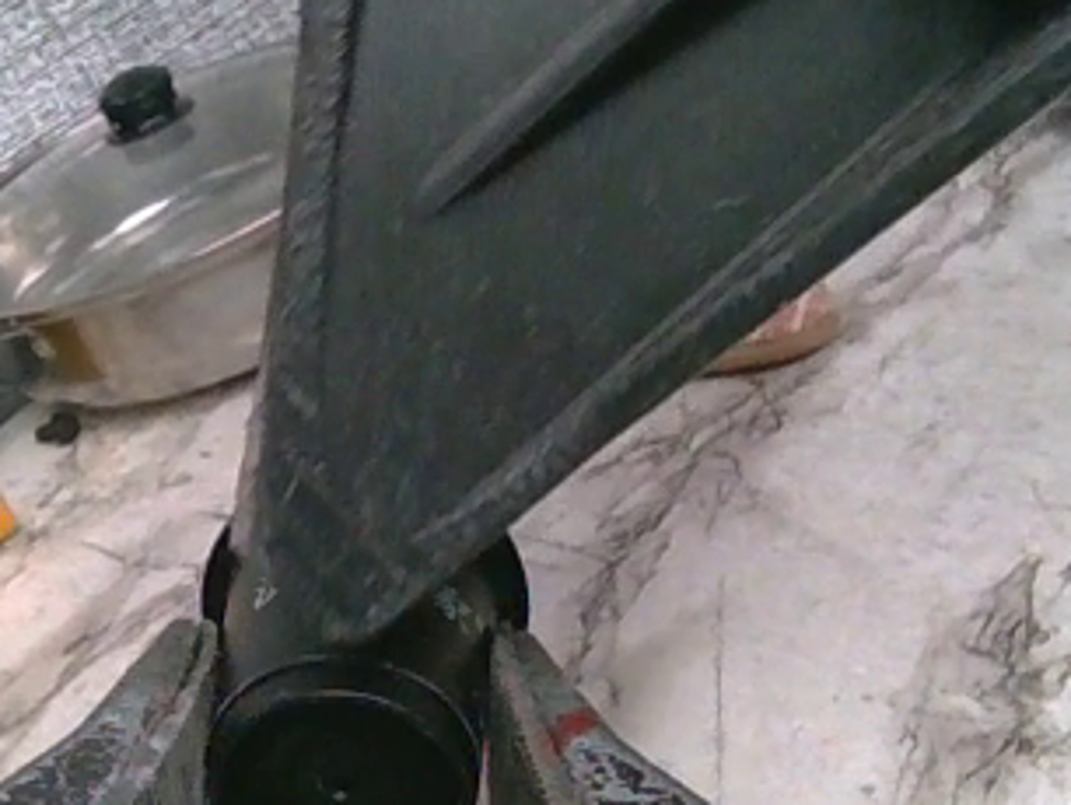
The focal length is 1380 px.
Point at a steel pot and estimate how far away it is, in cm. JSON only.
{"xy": [187, 197], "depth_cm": 71.1}
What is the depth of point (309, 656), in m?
0.126
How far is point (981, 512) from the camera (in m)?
0.398
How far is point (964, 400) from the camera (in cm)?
44.1
